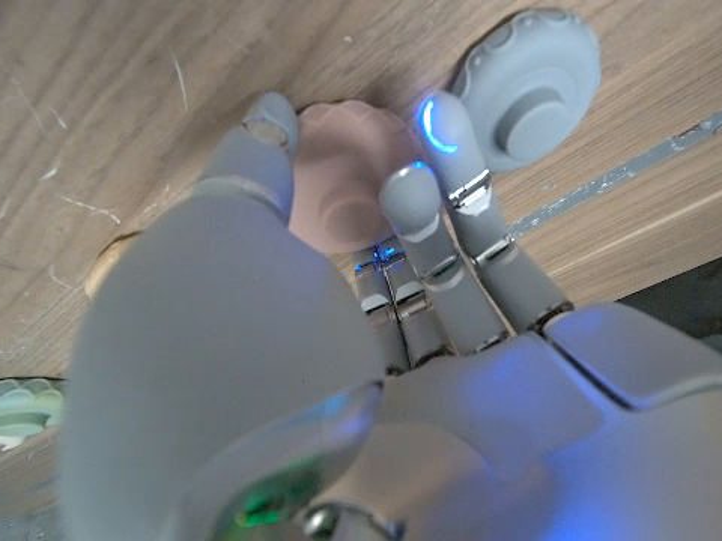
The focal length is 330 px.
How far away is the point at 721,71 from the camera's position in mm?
118

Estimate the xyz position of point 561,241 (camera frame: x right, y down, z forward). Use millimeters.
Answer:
(123, -16, 190)

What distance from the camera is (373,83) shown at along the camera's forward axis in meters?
0.109

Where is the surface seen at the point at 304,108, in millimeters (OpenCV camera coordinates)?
(-17, -48, 112)

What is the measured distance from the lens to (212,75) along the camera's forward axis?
10.3 cm

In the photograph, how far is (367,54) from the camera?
0.102 m

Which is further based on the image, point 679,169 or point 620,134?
point 679,169

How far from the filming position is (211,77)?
10.3cm

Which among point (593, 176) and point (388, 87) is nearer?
point (388, 87)

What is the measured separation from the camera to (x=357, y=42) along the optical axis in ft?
0.327

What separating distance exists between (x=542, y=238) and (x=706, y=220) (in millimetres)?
128

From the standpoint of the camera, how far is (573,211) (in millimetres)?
171

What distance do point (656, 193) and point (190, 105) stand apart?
0.741 ft

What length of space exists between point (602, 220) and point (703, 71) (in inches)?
3.07

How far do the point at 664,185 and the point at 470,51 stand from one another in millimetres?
147

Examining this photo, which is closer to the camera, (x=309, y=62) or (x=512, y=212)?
(x=309, y=62)

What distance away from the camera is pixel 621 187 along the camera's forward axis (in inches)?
6.37
